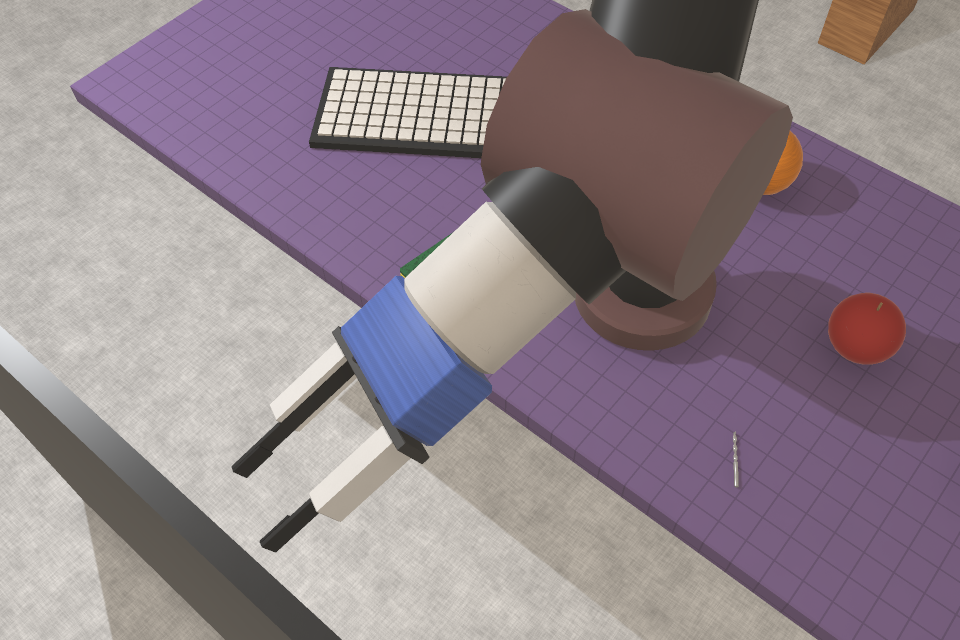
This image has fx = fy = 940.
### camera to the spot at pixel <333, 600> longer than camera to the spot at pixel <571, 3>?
No.

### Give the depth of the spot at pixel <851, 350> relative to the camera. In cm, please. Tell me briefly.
Roughly 89.7 cm.

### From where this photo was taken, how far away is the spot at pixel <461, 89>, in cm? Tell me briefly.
Maybe 113.6 cm.

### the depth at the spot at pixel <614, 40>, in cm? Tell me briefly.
That's 46.0 cm.

